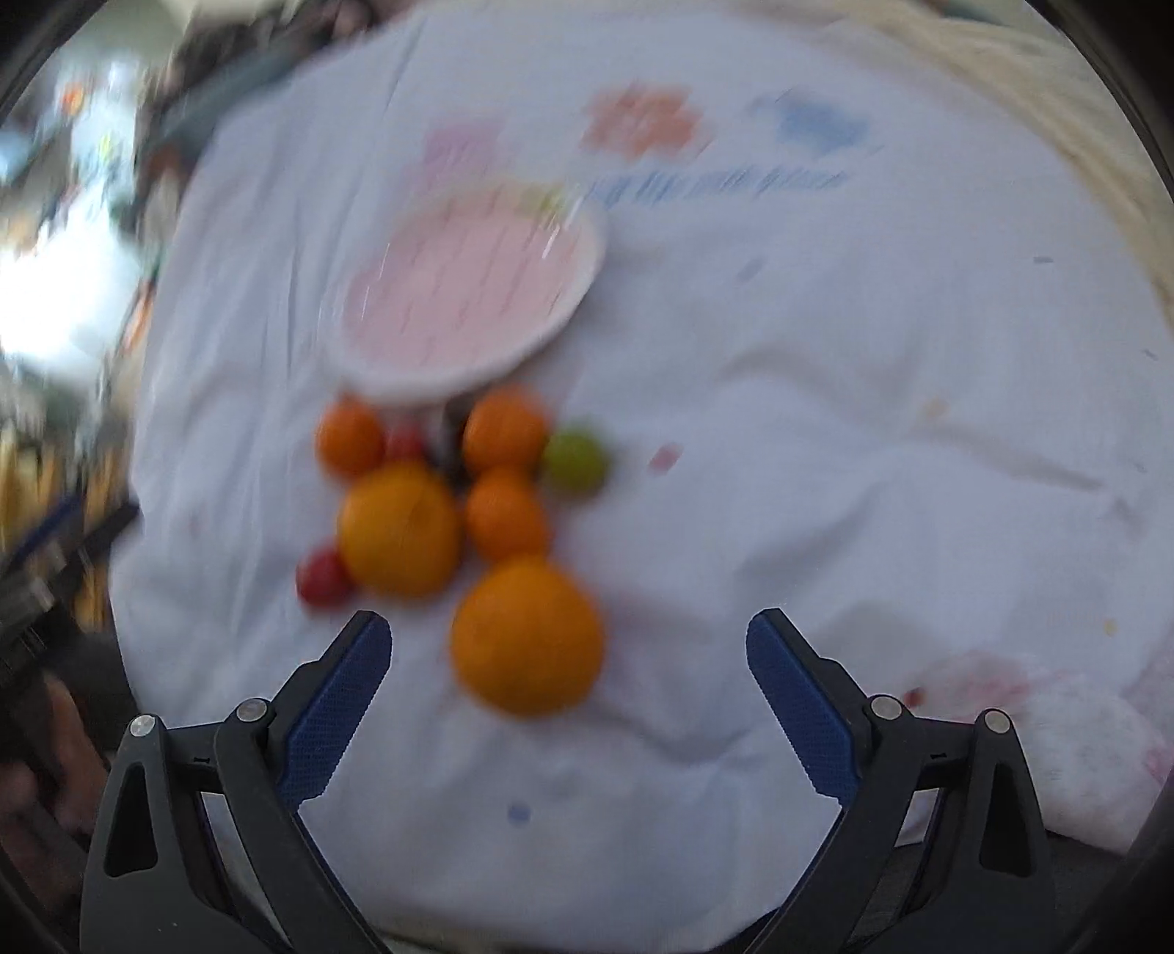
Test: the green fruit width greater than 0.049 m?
No.
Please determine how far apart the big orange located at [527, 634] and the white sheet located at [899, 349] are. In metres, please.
0.238 m.
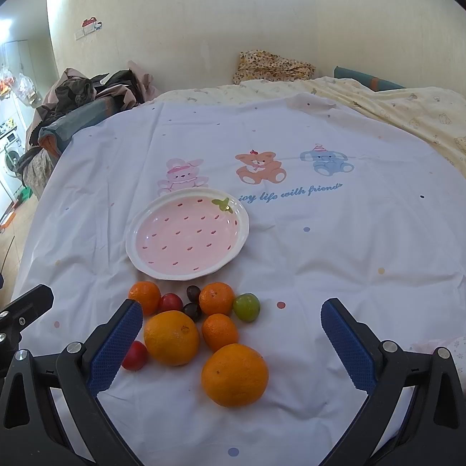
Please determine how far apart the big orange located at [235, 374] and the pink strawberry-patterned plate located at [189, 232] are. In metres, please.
0.250 m.
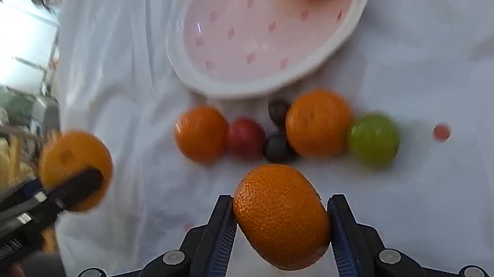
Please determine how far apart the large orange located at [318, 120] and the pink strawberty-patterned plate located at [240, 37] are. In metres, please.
0.131 m.
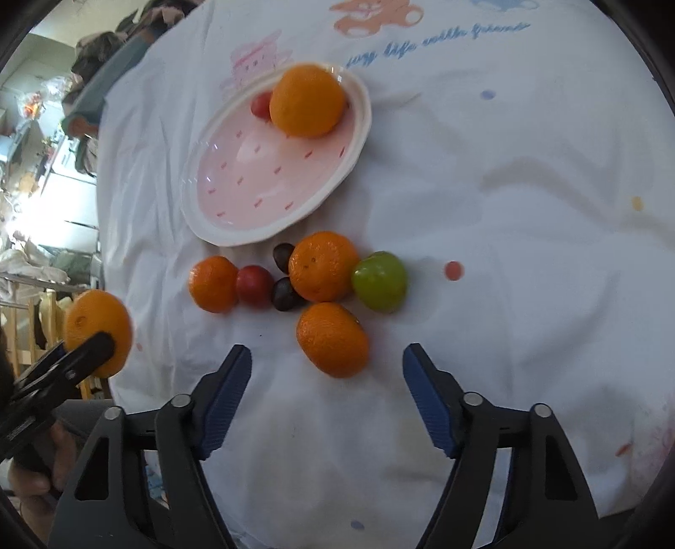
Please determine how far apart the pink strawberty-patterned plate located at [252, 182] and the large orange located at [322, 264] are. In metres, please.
0.131 m.
